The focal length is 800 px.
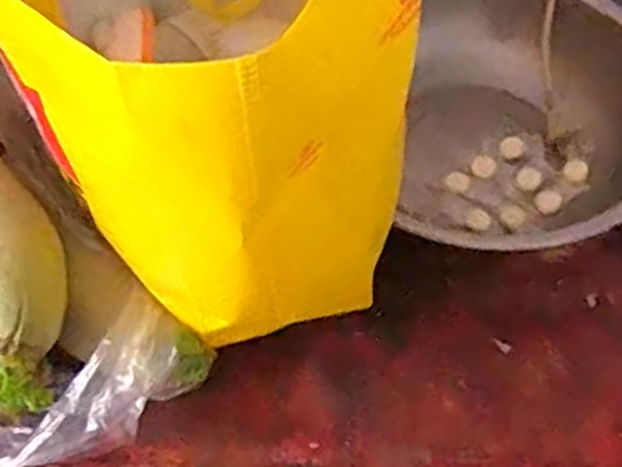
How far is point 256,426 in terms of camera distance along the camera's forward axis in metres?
0.55

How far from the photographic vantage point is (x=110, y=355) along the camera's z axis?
499mm

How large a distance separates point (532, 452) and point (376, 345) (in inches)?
5.18

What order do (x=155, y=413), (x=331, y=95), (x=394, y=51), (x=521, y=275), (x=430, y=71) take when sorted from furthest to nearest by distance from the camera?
1. (x=430, y=71)
2. (x=521, y=275)
3. (x=155, y=413)
4. (x=394, y=51)
5. (x=331, y=95)

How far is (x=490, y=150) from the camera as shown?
69.7cm

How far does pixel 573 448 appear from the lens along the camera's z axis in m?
0.56

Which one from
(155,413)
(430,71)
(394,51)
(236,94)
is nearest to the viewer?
(236,94)

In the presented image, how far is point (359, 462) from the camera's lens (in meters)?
0.55

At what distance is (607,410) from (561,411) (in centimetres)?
3.4

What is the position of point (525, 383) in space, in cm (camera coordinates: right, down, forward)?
(15.6, 11.0, 58.7)

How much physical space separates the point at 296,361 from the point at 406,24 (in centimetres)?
24.8

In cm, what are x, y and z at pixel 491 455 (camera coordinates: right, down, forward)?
(12.5, 15.4, 55.6)

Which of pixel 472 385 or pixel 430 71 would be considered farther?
pixel 430 71

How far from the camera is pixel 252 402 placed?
562 millimetres

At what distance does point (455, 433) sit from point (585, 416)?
0.10 m

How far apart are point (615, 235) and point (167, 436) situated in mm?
392

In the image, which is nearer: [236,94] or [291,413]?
[236,94]

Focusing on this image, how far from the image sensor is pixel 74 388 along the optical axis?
49.3 centimetres

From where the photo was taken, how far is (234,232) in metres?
0.45

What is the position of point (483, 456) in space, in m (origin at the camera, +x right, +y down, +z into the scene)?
(0.120, 0.155, 0.555)

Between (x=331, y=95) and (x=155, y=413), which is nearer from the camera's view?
(x=331, y=95)

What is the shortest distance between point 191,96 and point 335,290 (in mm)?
225

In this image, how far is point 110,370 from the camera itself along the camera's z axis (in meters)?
0.50
